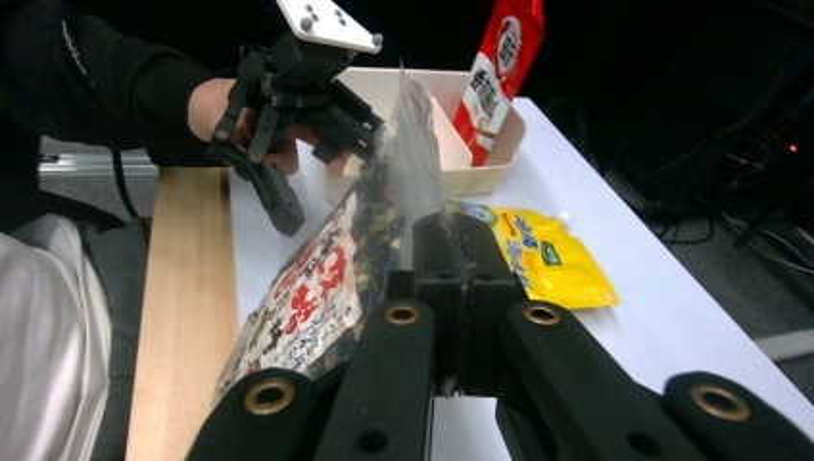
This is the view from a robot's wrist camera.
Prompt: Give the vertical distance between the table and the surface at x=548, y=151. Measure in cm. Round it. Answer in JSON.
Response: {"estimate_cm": 0}

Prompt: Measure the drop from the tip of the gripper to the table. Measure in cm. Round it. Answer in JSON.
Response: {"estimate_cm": 24}

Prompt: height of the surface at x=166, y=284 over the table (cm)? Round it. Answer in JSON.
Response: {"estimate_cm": 0}

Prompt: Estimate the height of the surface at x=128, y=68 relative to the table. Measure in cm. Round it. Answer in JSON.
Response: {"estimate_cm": 14}

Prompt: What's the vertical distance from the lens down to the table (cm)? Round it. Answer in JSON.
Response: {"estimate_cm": 33}

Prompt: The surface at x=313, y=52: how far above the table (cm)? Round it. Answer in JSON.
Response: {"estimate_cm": 21}

